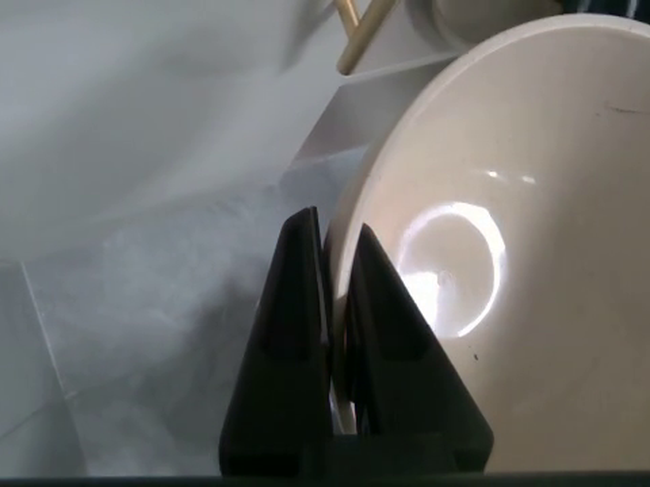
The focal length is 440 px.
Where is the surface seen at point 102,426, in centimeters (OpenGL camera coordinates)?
(-37.2, -30.6, -70.3)

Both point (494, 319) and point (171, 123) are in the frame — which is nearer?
point (494, 319)

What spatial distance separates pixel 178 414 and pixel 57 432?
0.187 metres

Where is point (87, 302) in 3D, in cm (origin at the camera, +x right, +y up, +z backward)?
(-40.1, -9.9, -71.4)

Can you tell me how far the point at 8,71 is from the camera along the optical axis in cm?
15.9

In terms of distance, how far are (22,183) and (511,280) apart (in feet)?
0.954

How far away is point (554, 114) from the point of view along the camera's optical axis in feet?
0.489

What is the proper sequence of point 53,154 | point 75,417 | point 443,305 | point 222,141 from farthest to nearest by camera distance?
point 75,417, point 222,141, point 53,154, point 443,305

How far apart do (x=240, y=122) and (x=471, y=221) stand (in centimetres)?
21.6

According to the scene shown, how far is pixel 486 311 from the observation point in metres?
0.175

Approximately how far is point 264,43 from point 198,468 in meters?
0.774

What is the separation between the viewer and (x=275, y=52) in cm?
23.5

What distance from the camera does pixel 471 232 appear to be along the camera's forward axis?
17.1cm

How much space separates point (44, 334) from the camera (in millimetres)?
691

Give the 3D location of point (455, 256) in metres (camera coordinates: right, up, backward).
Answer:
(0.049, -0.005, -0.170)

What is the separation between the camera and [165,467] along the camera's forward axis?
0.740 m

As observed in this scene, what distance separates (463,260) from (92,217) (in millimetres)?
411

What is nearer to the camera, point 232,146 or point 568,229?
point 568,229

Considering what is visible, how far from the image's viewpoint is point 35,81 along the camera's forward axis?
172 millimetres

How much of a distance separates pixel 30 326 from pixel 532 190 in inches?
29.52

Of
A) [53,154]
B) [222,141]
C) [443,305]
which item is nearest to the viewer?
[443,305]

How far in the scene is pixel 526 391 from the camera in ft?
0.554

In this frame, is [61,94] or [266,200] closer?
[61,94]
